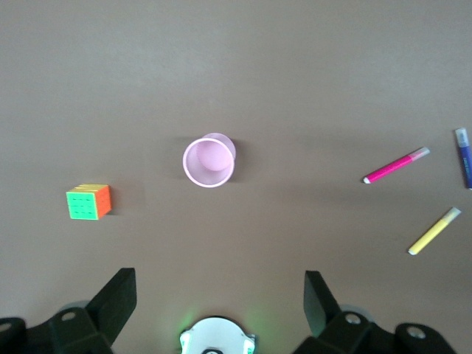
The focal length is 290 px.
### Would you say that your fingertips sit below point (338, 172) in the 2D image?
yes

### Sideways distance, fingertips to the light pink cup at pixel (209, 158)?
left by 50 mm

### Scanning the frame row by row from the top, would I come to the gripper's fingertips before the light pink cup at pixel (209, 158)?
no

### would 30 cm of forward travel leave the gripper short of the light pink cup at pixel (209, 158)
yes

